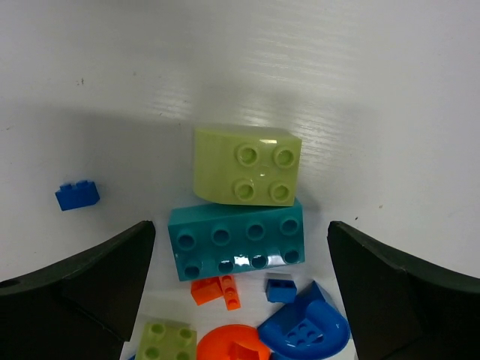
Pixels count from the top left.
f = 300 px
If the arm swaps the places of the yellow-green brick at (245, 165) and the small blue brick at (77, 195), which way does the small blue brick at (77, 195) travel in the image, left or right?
right
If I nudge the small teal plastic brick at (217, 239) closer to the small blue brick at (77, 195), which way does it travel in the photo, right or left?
left
